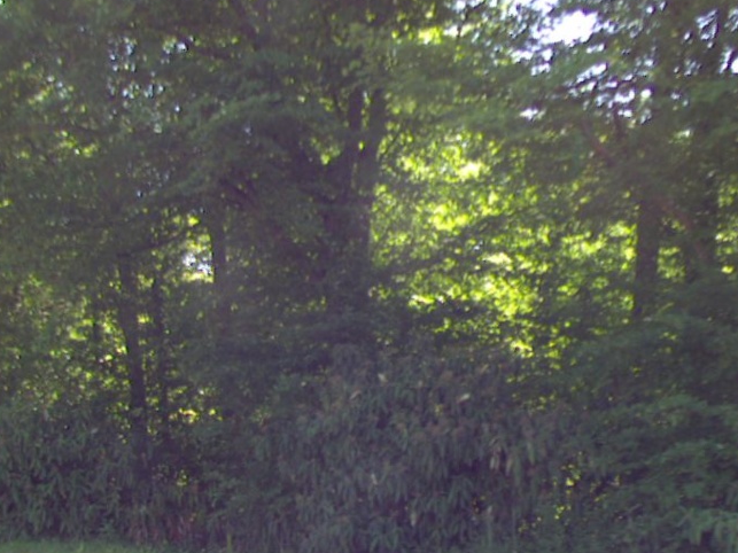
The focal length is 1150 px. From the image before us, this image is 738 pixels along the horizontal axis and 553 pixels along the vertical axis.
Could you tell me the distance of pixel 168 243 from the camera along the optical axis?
15994mm

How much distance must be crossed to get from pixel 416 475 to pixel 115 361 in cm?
755

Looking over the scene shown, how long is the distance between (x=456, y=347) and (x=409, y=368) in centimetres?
54

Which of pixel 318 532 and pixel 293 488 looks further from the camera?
pixel 293 488

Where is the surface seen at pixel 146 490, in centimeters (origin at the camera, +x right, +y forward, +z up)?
(-329, 1656, -306)

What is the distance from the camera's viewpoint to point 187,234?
16332 millimetres

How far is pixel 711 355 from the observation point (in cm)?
1017

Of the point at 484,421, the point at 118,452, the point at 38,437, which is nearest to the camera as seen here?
the point at 484,421

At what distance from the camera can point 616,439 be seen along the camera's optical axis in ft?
34.7

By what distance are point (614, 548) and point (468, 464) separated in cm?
184

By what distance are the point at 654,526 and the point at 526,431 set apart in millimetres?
1889

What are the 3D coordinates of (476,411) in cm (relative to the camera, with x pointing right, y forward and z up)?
(108, 1148, -132)

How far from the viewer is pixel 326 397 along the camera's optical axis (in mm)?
12724

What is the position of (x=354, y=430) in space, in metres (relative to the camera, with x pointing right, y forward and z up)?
(-0.15, 11.57, -1.53)

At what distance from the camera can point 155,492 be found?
15.9 meters

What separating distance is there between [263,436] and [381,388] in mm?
1545

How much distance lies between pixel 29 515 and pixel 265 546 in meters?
4.13

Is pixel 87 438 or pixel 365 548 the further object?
pixel 87 438

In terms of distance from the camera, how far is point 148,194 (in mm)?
12623

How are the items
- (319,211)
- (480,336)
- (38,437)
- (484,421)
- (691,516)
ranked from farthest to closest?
(38,437) > (480,336) > (319,211) > (484,421) > (691,516)

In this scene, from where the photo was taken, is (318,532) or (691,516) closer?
(691,516)

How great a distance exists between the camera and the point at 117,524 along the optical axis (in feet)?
53.3

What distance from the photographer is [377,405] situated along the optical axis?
38.7ft
